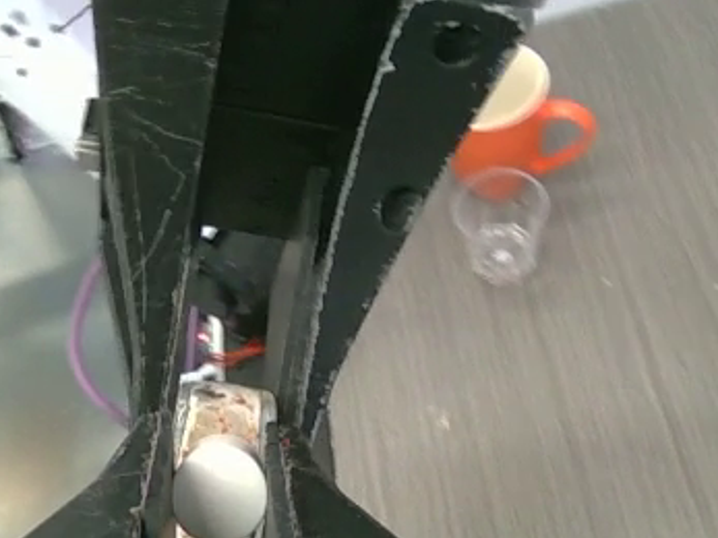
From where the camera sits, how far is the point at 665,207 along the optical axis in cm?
64.0

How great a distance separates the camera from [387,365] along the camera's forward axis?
61.9cm

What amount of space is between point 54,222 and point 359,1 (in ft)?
2.24

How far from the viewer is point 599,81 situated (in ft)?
2.33

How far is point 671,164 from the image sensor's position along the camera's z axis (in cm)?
65.9

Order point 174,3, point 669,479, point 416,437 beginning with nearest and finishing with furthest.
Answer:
1. point 174,3
2. point 669,479
3. point 416,437

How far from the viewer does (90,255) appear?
730mm

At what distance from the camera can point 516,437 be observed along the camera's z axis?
572 millimetres

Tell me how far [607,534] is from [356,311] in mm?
432

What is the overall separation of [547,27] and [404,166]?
65.2cm

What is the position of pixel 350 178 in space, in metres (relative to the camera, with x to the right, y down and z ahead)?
(-0.002, -0.016, 0.150)

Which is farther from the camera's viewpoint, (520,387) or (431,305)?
(431,305)

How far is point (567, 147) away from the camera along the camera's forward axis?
622 mm

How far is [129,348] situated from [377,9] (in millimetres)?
79

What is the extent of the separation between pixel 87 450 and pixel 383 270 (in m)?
0.54

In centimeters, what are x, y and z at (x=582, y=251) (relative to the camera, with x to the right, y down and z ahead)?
(16.4, -1.2, 63.6)

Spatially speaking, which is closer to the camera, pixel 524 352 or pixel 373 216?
pixel 373 216

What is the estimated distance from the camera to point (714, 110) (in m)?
0.68

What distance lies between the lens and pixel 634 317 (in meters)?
0.60

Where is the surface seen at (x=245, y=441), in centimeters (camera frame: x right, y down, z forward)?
(-1.9, 2.8, 13.0)

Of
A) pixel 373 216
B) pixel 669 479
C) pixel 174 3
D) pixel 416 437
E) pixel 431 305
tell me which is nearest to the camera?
pixel 174 3

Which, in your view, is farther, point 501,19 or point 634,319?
point 634,319

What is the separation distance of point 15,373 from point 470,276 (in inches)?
15.72
